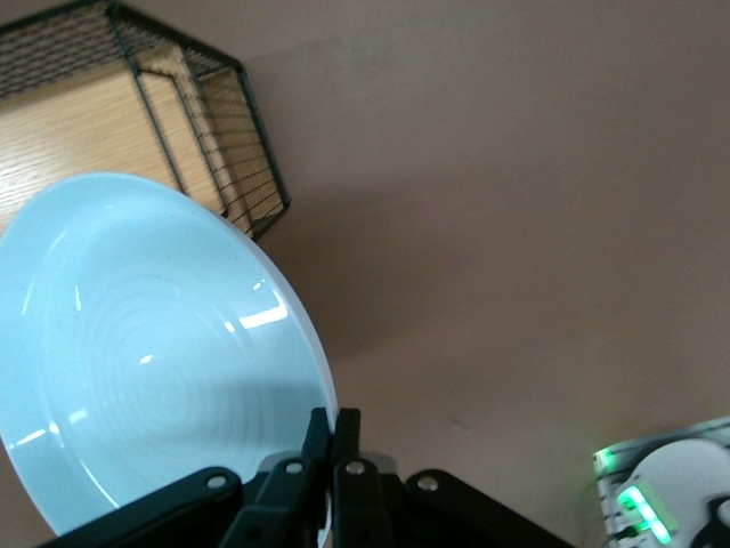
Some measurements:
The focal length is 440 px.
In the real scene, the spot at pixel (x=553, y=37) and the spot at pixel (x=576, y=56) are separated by 3.1 centimeters, point to point.
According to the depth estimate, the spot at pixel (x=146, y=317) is 19.0 centimeters from the camera.
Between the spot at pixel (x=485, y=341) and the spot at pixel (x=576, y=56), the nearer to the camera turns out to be the spot at pixel (x=576, y=56).
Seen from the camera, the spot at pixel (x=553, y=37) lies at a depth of 44.1 centimeters.
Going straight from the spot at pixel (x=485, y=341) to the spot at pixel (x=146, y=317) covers 44.7 centimeters.
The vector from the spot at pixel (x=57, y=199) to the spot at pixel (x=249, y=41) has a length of 34.9 centimeters.
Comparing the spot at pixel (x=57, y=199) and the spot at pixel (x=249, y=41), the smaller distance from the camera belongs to the spot at pixel (x=57, y=199).
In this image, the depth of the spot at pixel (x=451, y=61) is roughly 45.1 centimeters.
